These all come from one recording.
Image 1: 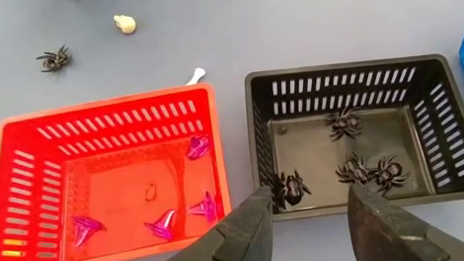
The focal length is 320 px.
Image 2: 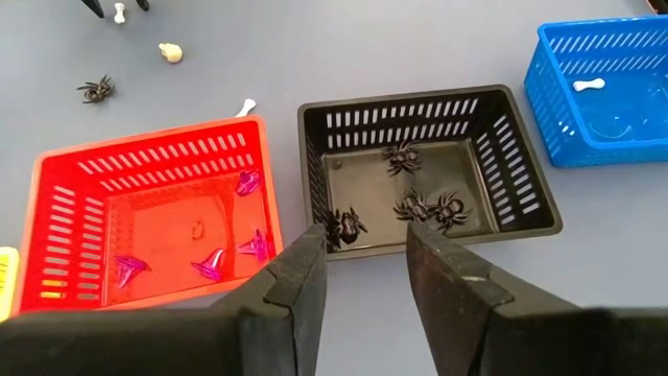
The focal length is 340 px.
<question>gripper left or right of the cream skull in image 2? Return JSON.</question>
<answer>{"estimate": "right"}</answer>
